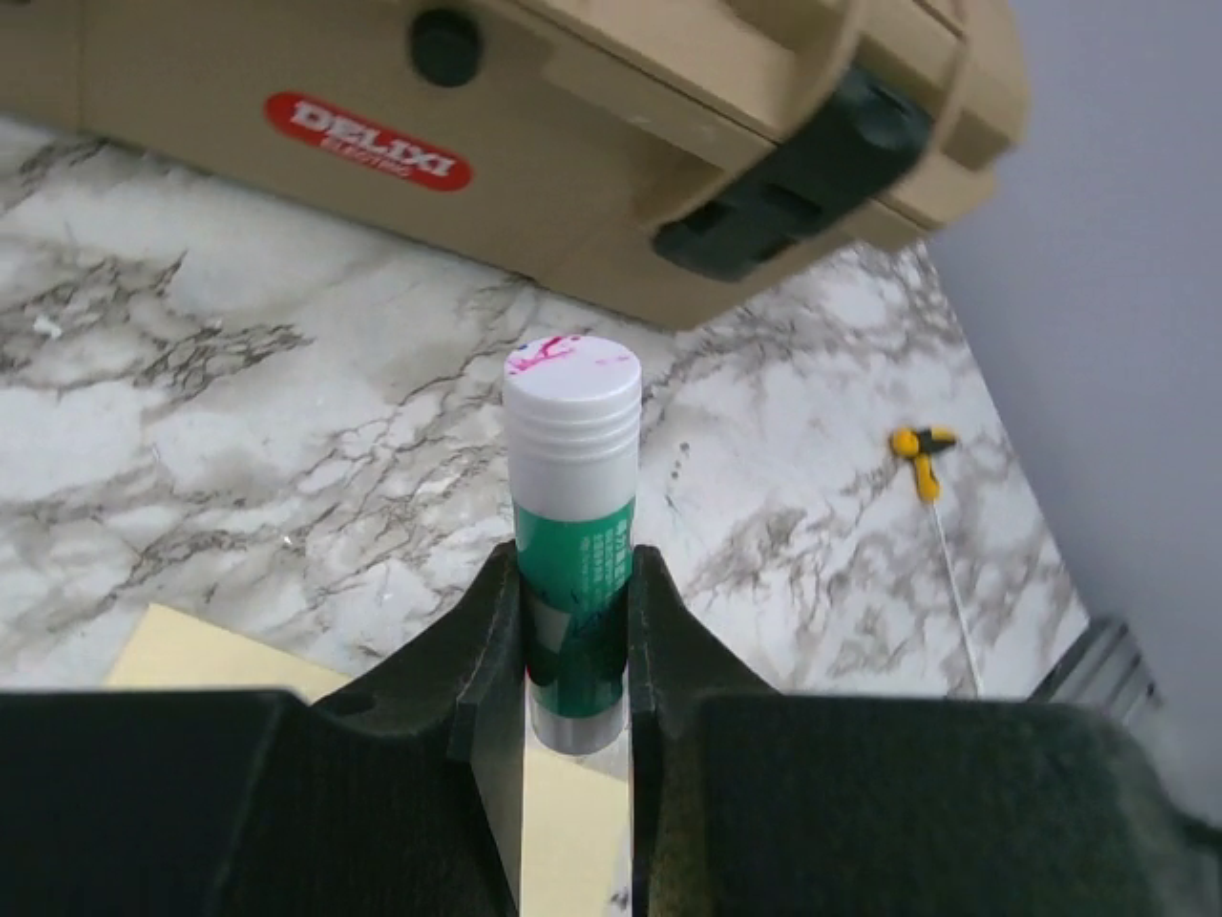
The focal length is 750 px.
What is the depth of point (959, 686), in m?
0.52
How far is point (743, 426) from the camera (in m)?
0.47
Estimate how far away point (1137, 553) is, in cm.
63.8
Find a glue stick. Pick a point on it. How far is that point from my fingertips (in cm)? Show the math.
Where the fingertips would meet: pixel (583, 562), depth ≈ 14.9 cm
Glue stick: pixel (575, 383), depth ≈ 10.1 cm
Forward = object depth - fingertip depth = 10.1 - 14.9 = -4.8 cm
Right of the fingertips ≈ 0.1 cm
Down from the fingertips ≈ -3.0 cm
Distance = sqrt(forward^2 + right^2 + down^2) = sqrt((-4.8)^2 + 0.1^2 + (-3.0)^2) = 5.7 cm
